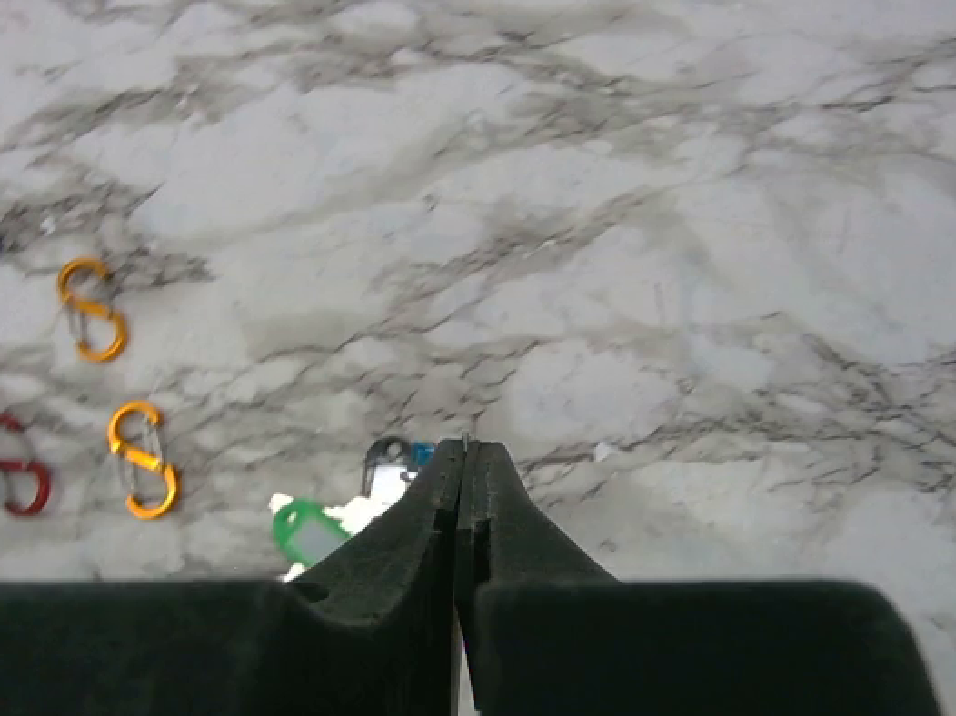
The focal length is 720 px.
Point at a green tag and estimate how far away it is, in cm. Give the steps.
Pixel: (306, 535)
Edges: (282, 551), (324, 514)
Apparent size = sqrt((324 - 282)^2 + (551 - 514)^2) = 56 px
True size: about 2.3 cm
Distance from the camera = focal length * true size / apparent size = 720 * 2.3 / 56 = 29.6 cm
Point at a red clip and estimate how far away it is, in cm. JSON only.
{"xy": [39, 471], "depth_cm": 29.9}
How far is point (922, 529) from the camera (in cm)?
26.4
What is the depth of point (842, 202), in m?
0.300
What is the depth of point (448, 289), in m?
0.307
